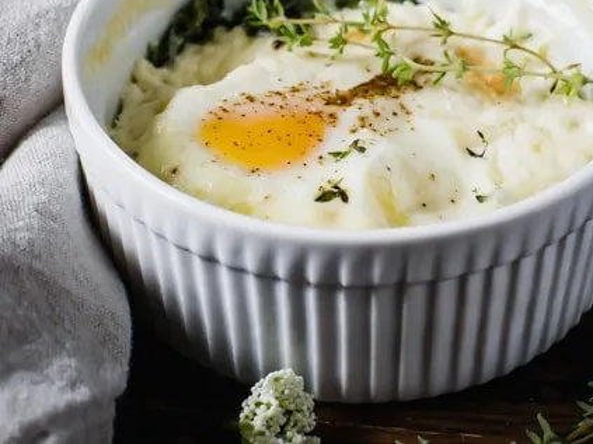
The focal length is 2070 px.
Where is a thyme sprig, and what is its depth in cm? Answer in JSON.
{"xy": [403, 60], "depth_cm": 41.6}
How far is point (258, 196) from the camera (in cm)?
39.3
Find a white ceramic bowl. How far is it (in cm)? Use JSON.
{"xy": [362, 273], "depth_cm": 37.1}
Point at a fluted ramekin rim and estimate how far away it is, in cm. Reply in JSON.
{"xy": [382, 234], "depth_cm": 36.6}
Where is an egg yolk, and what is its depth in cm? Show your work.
Position in the image: (262, 135)
Endpoints: (199, 136), (323, 133)
Apparent size = sqrt((323 - 199)^2 + (136 - 133)^2) = 124 px
True size ≈ 2.4 cm
Distance from the camera = focal length * true size / apparent size = 2070 * 2.4 / 124 = 40.1 cm
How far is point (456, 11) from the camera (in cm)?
45.7
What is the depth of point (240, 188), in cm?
39.5
